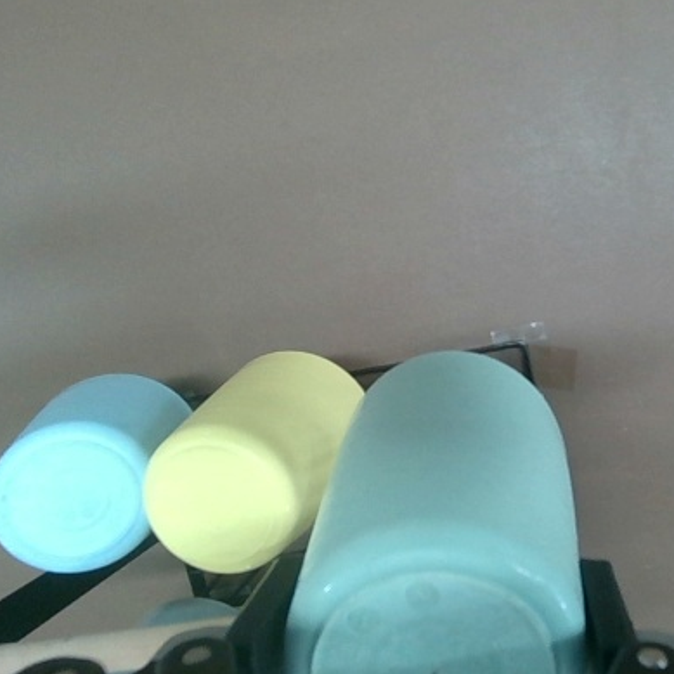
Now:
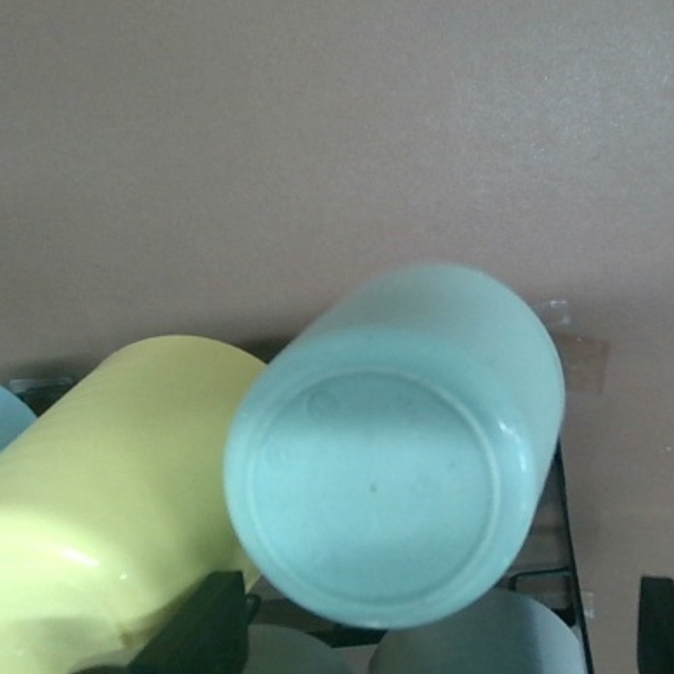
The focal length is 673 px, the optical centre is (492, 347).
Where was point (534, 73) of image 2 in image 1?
[510, 163]
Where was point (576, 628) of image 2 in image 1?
hidden
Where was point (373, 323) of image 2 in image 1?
moved
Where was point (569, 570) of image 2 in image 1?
hidden
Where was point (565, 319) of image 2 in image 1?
[543, 336]
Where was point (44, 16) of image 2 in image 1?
[176, 144]
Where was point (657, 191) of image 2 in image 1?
[603, 241]
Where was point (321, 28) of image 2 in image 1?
[361, 141]
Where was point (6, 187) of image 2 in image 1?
[149, 261]
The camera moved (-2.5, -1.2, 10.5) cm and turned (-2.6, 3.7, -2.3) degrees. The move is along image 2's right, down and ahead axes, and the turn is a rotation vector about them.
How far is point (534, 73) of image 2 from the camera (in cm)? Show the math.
Same point in image 1: (510, 163)
Lens distortion: small
Corrected for the turn = (510, 163) rotated by (2.6, -3.7, 2.3) degrees = (475, 130)
Parallax in x = 475 - 534 = -59 px
Pixels from centre = 475 - 492 = -17 px
Depth = (focal length * move right - pixels from centre * move ahead) / parallax = (673 * (-2.5) - (-17) * 10.5) / (-59) = (-1682.5 - (-178.5)) / (-59) = -1504 / (-59) = 25.5 cm
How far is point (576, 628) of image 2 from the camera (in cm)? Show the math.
Same point in image 1: hidden, so can't triangulate
Depth ≈ 29.4 cm
